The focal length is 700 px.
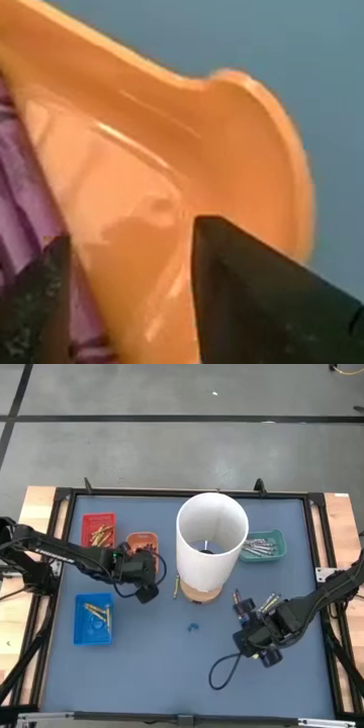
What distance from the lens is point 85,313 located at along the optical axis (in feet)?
0.537

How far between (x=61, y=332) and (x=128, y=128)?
0.307 feet

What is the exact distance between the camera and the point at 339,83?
7.05 inches

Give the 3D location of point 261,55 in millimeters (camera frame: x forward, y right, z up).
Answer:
(179, 19, 32)

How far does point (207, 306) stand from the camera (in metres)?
0.099

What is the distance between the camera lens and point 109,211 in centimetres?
17.2

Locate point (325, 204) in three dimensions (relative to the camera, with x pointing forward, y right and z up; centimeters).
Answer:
(17.6, 3.3, -0.5)

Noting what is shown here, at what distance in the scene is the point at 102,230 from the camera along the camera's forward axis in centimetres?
17.2

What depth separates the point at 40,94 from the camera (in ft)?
0.570

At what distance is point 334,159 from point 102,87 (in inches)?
2.29

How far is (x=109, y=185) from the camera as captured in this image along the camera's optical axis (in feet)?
0.567

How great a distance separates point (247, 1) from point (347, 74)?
30 millimetres

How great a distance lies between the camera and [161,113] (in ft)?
0.522

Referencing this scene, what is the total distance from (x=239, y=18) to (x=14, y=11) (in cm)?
6.2

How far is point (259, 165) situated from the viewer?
0.134 m

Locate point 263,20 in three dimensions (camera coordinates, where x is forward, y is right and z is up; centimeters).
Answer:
(18.0, 2.0, 4.1)

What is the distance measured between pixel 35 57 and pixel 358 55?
79 millimetres
